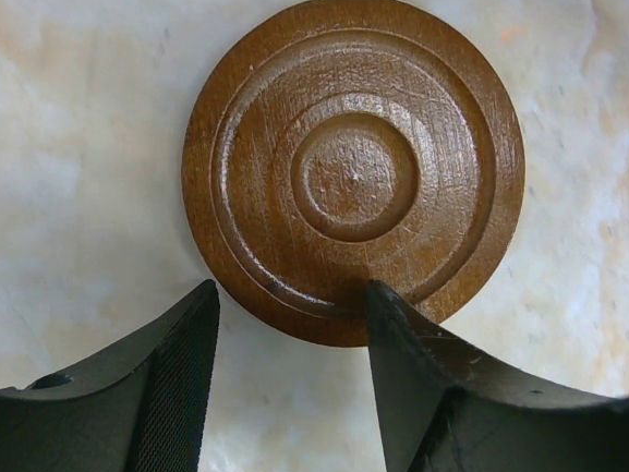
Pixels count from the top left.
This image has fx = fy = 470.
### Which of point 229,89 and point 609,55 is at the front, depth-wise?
point 229,89

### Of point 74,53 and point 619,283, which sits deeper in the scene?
point 619,283

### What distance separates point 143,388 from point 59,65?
about 11.8cm

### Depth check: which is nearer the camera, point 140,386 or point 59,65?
point 140,386

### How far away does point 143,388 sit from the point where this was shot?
about 7.3cm

